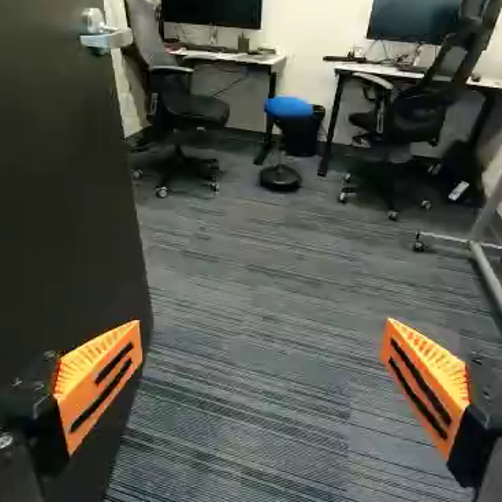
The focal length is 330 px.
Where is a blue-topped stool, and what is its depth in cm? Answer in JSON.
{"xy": [302, 114], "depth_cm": 207.1}
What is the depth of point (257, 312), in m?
1.44
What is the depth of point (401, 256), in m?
1.84
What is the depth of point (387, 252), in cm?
186.1
